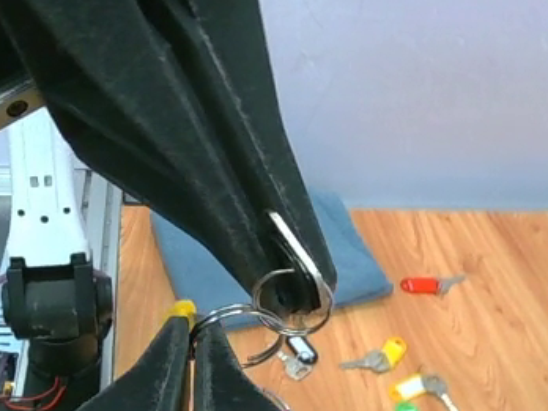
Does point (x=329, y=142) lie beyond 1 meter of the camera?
No.
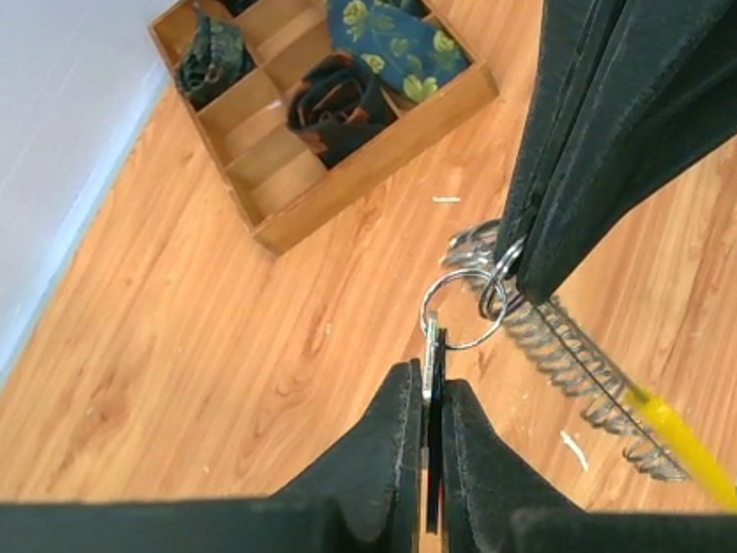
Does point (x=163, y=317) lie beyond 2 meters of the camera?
No.
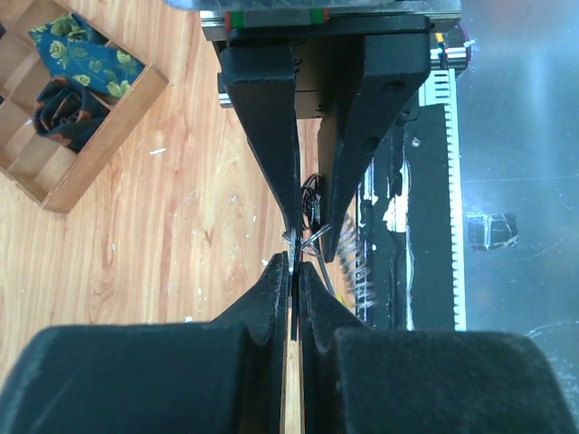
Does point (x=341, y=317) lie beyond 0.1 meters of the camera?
No.
